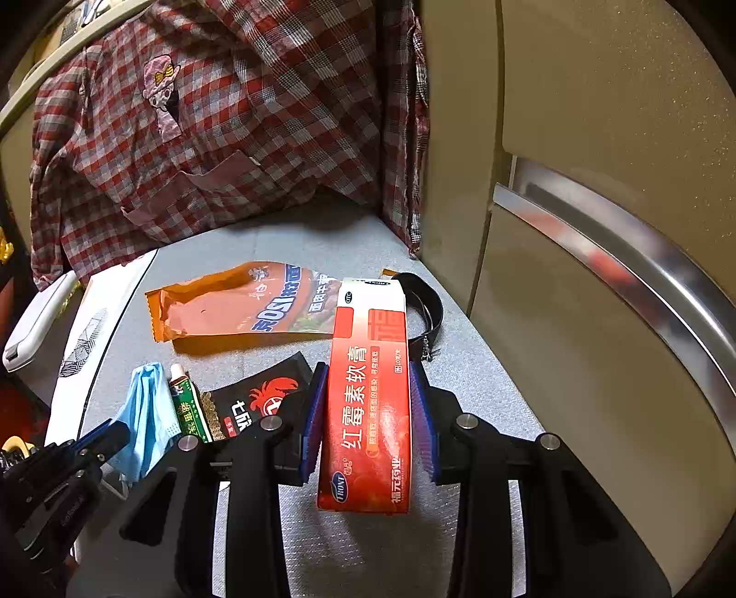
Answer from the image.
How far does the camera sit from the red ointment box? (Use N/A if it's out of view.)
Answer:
The red ointment box sits about 10.9 cm away.
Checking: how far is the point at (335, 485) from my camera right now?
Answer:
It's about 8.7 cm away.
